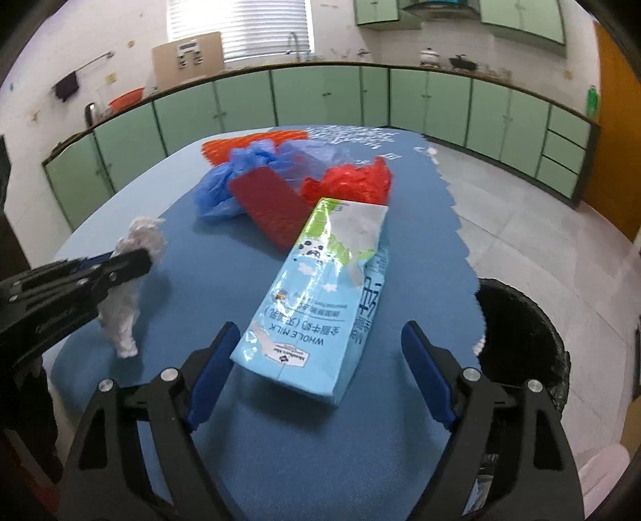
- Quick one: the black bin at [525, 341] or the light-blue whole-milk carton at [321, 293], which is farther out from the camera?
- Between the light-blue whole-milk carton at [321, 293] and the black bin at [525, 341], the more distant from the lens is the black bin.
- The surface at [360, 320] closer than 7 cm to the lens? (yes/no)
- No
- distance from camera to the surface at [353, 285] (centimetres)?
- From the viewpoint of this photo, the surface at [353, 285] is 12.4 cm away.
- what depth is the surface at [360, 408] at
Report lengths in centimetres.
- From the lens, the surface at [360, 408] is about 10.6 cm away.
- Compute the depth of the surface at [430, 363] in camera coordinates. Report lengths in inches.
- The distance between the lens and the surface at [430, 363] is 3.2 in.
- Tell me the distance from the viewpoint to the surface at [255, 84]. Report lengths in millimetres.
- The surface at [255, 84] sits 1384 mm from the camera.
